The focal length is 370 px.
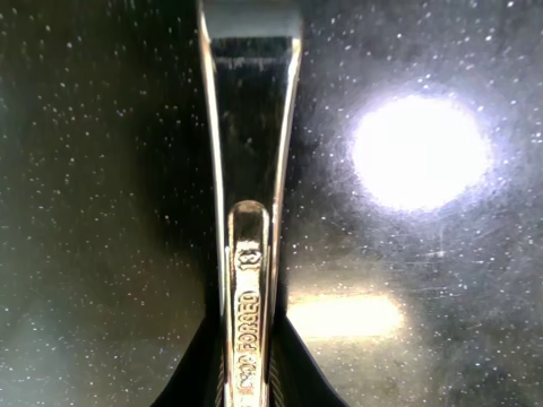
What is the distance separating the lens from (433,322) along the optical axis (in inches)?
3.98

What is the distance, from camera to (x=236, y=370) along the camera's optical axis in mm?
90

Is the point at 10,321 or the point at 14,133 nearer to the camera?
the point at 14,133

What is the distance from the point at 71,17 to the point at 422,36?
6.3cm

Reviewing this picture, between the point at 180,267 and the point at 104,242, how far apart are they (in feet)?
0.06

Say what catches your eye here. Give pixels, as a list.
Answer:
- wrench (247,135)

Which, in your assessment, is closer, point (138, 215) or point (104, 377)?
point (138, 215)

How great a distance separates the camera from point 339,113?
0.07m

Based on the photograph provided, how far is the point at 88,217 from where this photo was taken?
80 millimetres

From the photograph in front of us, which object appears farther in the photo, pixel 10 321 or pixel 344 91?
pixel 10 321

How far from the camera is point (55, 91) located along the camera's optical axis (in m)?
0.07

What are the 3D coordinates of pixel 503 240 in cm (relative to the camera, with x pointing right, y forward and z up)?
(5.4, 9.0, -0.9)

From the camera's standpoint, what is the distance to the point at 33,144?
0.235ft

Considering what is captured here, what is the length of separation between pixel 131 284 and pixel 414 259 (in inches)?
2.73

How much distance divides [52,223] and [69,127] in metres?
0.02

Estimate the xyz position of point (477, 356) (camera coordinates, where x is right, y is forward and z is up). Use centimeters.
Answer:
(5.8, 10.8, -4.3)

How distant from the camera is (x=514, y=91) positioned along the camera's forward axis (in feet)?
0.24

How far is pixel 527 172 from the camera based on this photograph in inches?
3.26
